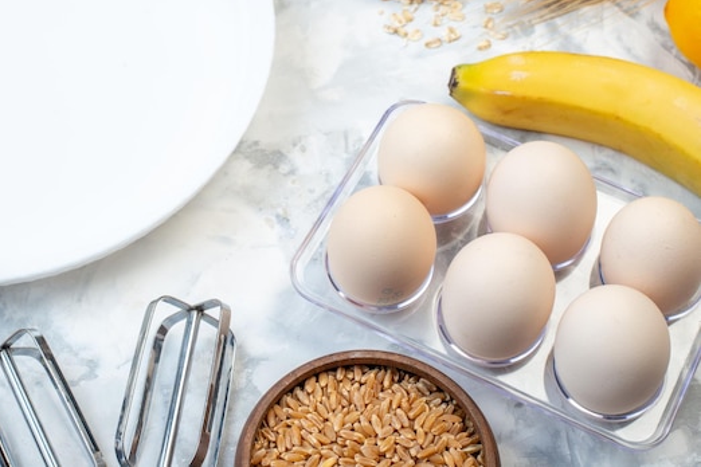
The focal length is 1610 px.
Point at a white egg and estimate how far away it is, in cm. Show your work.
Position in the image: (497, 297)
Opposite edges: (480, 358), (515, 234)
Size in pixels = sqrt((515 - 480)^2 + (358 - 234)^2) = 129 px
True size: about 5.0 cm
Depth = focal length * true size / size in pixels = 1610 * 5.0 / 129 = 62.4 cm
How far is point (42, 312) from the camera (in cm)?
69.1
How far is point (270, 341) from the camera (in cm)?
68.0
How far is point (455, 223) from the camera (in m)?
0.679
